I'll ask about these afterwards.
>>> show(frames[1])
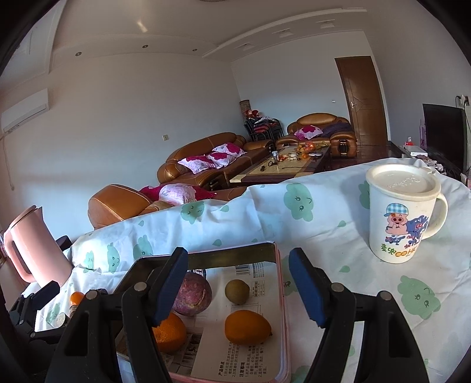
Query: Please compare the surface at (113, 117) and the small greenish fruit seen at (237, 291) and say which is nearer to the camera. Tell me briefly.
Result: Closer: the small greenish fruit seen at (237, 291)
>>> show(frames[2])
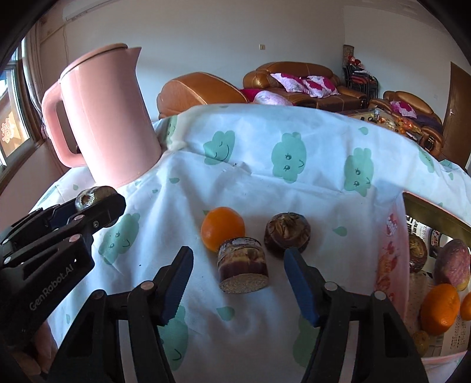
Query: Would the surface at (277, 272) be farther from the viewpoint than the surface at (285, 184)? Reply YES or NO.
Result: NO
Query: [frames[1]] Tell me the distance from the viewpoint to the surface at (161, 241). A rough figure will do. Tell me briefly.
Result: Close to 1 foot.
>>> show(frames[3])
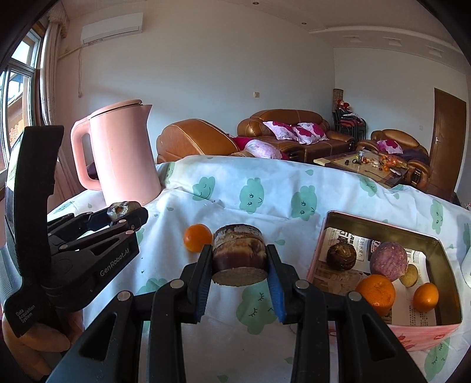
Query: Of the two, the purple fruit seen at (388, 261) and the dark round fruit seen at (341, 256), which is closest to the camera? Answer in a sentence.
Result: It looks like the purple fruit is nearer.
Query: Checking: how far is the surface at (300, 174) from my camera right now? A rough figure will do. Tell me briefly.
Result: Approximately 1 foot.
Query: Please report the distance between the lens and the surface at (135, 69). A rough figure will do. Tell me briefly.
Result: 5 feet.
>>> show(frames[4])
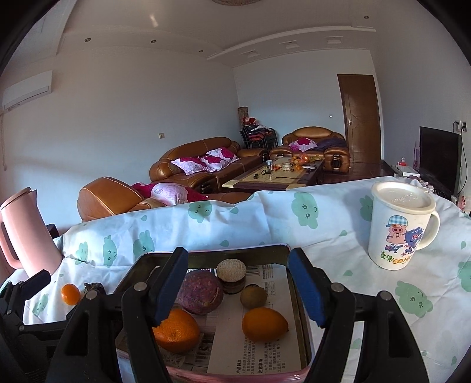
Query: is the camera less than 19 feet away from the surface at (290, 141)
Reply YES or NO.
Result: YES
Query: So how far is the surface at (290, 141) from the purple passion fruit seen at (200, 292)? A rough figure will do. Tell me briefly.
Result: Just about 13 feet.
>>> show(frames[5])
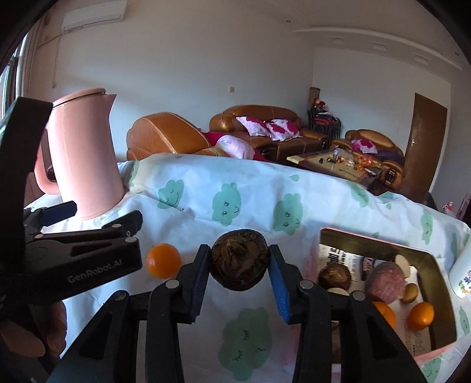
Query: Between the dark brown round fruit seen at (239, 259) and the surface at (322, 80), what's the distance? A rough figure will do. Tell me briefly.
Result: roughly 16 feet
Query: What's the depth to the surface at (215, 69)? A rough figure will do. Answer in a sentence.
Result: The depth is 7 feet.
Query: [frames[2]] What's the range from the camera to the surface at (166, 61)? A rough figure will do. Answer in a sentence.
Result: That's 5 feet.
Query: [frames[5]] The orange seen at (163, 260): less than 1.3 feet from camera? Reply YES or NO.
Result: YES
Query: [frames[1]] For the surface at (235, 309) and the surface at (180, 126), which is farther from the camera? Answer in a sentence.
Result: I think the surface at (180, 126).
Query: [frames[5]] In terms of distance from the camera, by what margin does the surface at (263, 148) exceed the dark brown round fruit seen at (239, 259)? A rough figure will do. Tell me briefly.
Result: Just about 6 feet.
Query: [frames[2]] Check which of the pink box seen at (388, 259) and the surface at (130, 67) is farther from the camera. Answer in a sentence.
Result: The surface at (130, 67), it's more distant.
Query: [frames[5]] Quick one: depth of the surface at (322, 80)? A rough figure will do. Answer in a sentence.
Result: It's roughly 11 feet from the lens.
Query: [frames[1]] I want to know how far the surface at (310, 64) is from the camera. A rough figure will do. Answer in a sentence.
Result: I'd say 10 feet.
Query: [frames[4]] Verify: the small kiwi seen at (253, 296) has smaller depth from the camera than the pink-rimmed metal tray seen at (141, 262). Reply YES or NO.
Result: YES
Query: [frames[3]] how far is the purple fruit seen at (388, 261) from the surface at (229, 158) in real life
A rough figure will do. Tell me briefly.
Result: approx 1 foot
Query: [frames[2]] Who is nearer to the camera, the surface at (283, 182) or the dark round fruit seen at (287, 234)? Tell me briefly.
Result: Going with the dark round fruit seen at (287, 234).
